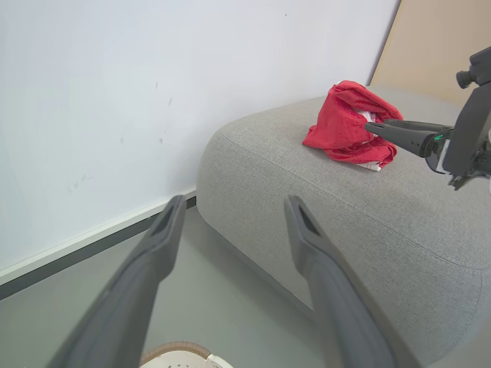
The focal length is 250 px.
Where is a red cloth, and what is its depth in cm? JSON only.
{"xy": [337, 134], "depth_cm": 40.1}
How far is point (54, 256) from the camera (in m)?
0.525
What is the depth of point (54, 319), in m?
0.474
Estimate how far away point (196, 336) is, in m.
0.489
